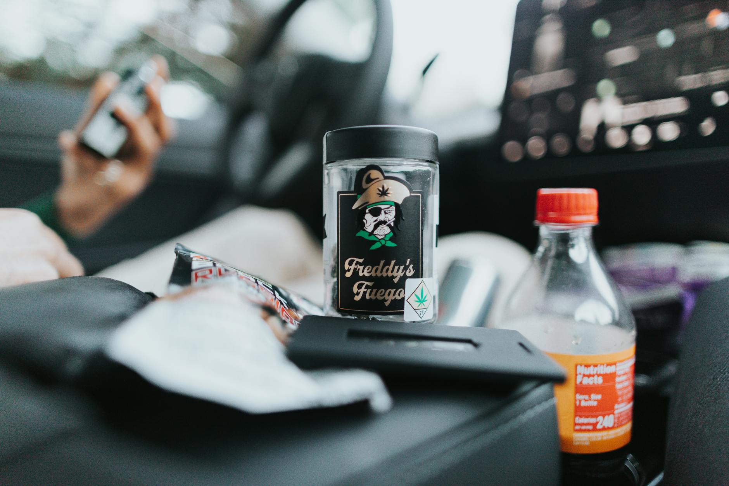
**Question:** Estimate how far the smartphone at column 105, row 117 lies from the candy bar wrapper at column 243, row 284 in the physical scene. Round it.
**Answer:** approx 17 inches

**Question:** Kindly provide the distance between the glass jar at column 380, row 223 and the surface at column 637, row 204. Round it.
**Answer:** Somewhere around 14 inches.

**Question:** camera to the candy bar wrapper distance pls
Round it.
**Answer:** Roughly 11 inches.

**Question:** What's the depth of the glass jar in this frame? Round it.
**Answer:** Depth: 14 inches.

